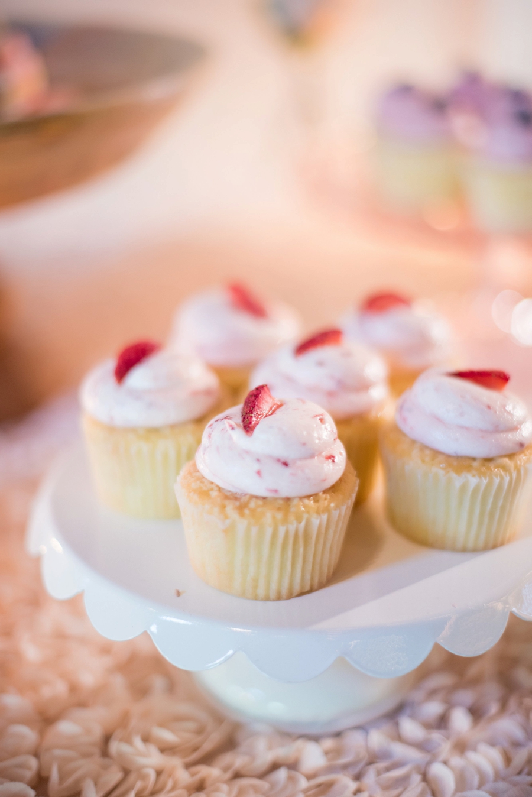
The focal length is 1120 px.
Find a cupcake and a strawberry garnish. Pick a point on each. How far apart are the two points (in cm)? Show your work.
Cupcake: at (267, 498), depth ≈ 40.3 cm
Strawberry garnish: at (485, 378), depth ≈ 43.3 cm
Gap across the image ≈ 9.5 cm
Depth gap = 43.3 - 40.3 = 3.0 cm
Straight-line distance = √(gap across the image² + depth gap²) = √(9.5² + 3.0²) = 10.0 cm
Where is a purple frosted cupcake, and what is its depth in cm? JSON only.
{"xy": [415, 149], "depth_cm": 70.8}
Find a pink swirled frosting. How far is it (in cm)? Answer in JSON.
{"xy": [272, 453], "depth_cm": 39.9}
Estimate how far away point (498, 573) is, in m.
0.411
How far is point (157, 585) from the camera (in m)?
0.409
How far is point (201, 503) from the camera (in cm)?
40.4
